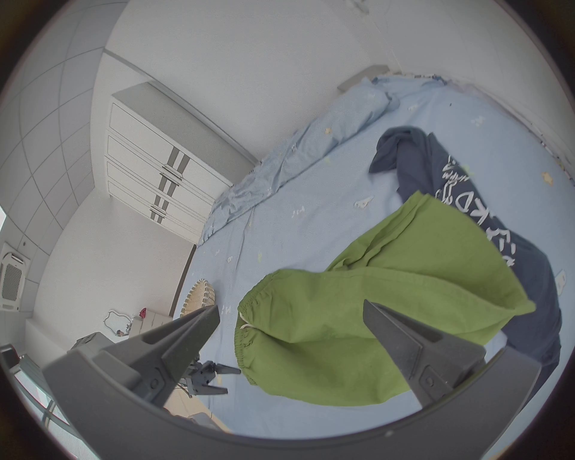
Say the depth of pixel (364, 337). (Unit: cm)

Depth: 19.1 cm.

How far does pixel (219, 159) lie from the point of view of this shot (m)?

Depth: 1.354 m.

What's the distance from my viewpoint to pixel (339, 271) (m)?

Somewhere near 0.274 m.

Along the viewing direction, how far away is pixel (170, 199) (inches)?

I'd estimate 60.6 in.

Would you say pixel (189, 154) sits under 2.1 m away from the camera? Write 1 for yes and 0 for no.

1

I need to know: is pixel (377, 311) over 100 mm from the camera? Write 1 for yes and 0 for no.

0

